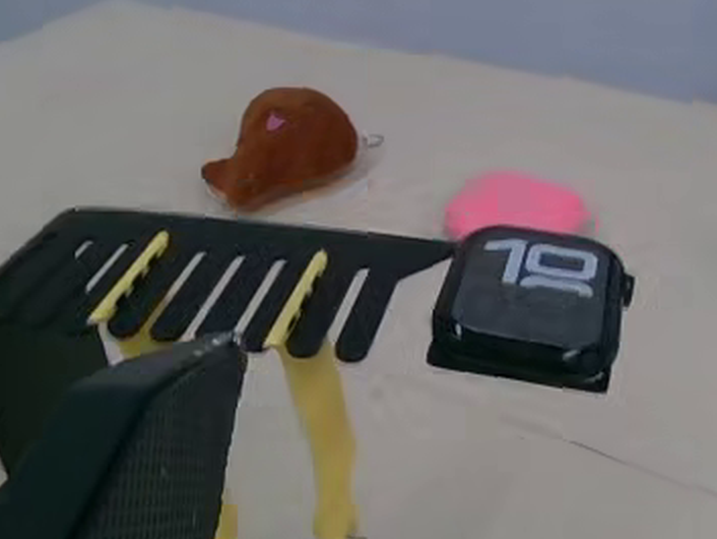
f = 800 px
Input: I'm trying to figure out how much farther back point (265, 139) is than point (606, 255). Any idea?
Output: About 395 millimeters.
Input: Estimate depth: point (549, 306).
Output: About 137 millimeters.
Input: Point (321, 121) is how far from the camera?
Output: About 555 millimeters.
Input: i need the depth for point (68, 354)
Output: About 189 millimeters.
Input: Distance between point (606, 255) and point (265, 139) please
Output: About 418 millimeters.
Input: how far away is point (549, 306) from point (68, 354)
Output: About 113 millimeters.
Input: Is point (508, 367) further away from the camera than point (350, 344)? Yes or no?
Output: No.
